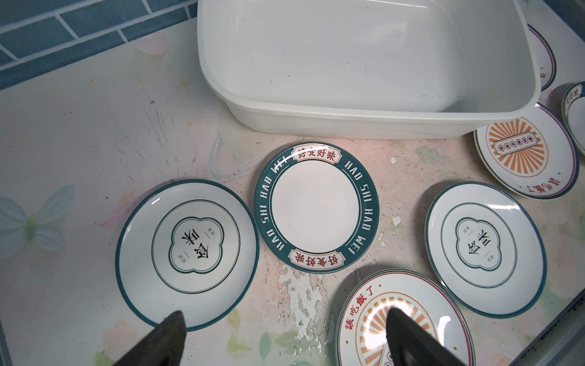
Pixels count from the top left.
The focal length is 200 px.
i'm wondering: would 0.095m forward take the fingertips past the green-rimmed plate at (315, 196)? Return JSON.
Answer:
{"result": false}
Toward which side edge of the image should the green-rimmed plate at (315, 196) be moved to line up with the gripper? Return JSON.
Answer:
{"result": "left"}
Assuming the fingertips can cover 0.2m in a straight line, is the cream plastic bin at (356, 69) close enough for them to reach? Return JSON.
Answer:
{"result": false}
Is the green-rimmed plate at (315, 196) located up or down from the cream plastic bin at (356, 69), as seen in the picture? Return JSON.
Answer:
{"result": "down"}
